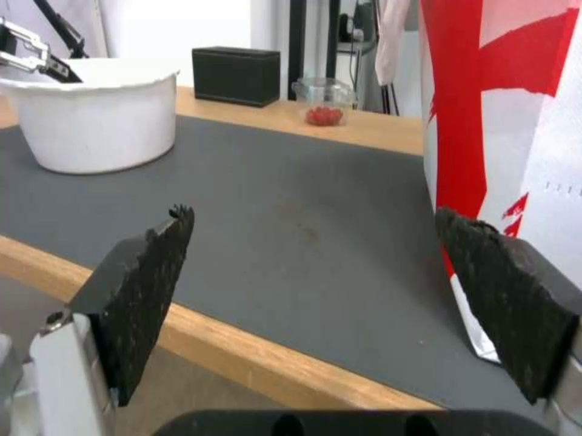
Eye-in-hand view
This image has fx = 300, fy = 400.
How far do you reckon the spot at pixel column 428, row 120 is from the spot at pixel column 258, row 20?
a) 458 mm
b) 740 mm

b

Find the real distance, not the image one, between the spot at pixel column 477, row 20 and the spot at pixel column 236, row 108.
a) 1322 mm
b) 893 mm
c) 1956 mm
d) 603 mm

d

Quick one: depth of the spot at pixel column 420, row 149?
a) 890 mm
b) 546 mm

b

